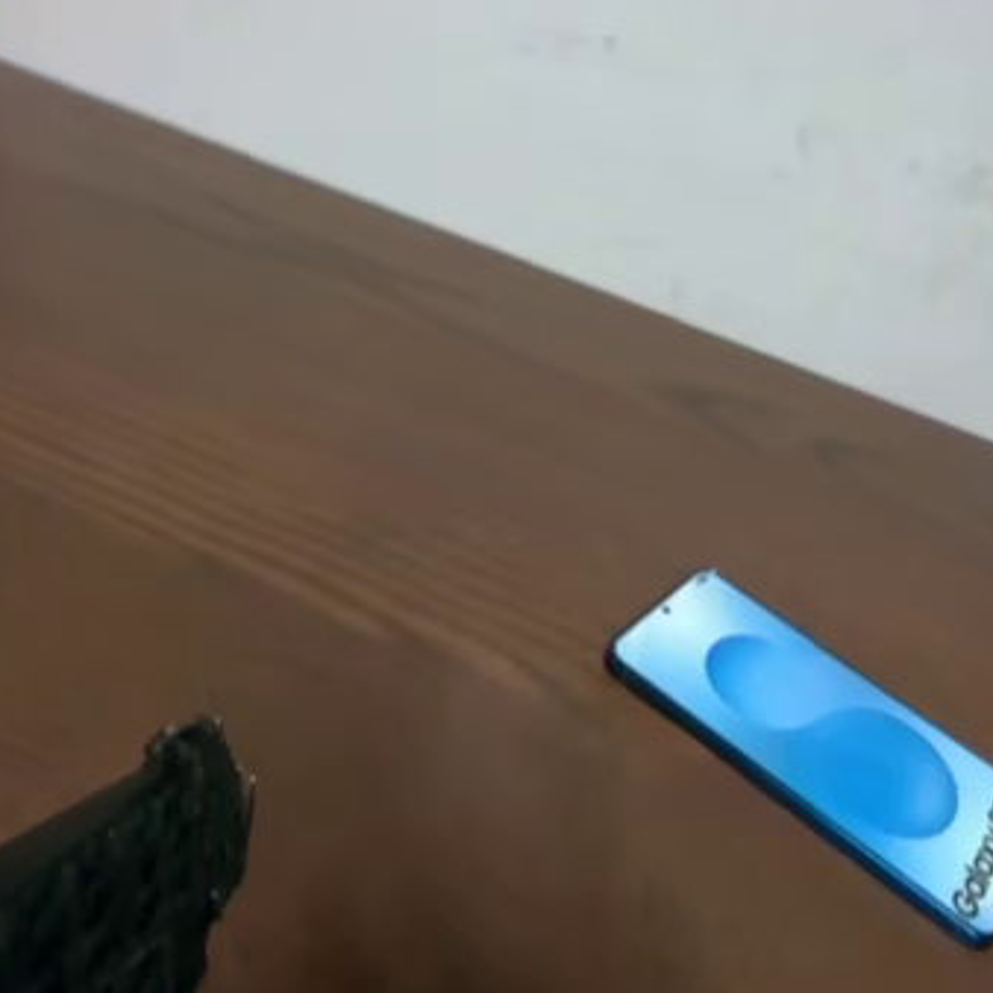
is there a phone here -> yep
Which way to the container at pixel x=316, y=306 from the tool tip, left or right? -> not in frame
